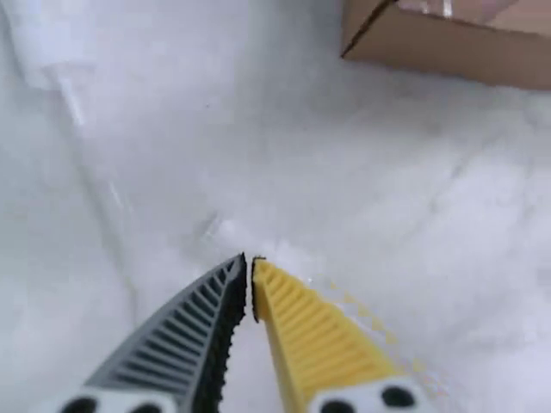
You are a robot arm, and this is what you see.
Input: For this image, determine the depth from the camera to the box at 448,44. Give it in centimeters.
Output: Close to 13.6 cm.
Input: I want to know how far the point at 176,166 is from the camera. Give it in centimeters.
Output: Somewhere near 15.5 cm.
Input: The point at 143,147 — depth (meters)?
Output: Looks like 0.153 m.
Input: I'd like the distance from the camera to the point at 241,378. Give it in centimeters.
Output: Estimated at 16.0 cm.
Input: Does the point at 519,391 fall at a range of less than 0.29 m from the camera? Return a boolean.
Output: true
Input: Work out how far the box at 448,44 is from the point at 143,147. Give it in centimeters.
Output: Roughly 11.8 cm in a straight line.
